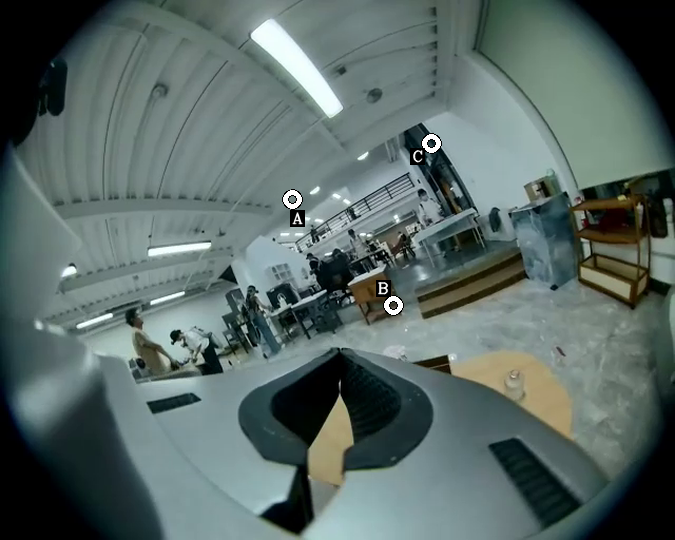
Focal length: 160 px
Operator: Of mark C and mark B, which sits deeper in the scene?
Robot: Mark C
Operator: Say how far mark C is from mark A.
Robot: About 4.24 metres
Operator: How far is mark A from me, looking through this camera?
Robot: About 2.93 metres
